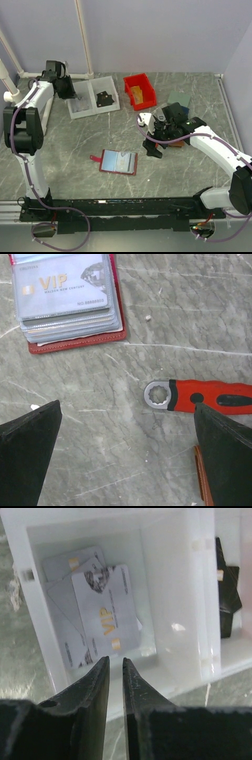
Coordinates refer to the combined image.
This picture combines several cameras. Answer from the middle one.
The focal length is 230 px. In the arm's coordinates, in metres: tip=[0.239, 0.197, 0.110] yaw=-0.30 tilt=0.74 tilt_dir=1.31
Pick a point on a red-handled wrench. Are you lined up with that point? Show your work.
Red-handled wrench: at (223, 397)
Going straight down, the gripper lands at: (133, 383)
Error right in the picture: about 0.094 m
Error up in the picture: about -0.012 m
Picture right, in the arm's axes = (cos(yaw), sin(yaw)) = (cos(-0.30), sin(-0.30)) = (0.955, -0.296)
Picture up, in the arm's axes = (-sin(yaw), cos(yaw)) = (0.296, 0.955)
Move = error right * picture right + error up * picture up = 0.094 * (0.955, -0.296) + (-0.012) * (0.296, 0.955) = (0.086, -0.039) m
Goal = tip + move = (0.239, 0.197) + (0.086, -0.039) = (0.325, 0.158) m
Length of the move = sqrt(0.086^2 + (-0.039)^2) = 0.094 m
Lined up (within 0.02 m)? 0.094 >= 0.02, so no
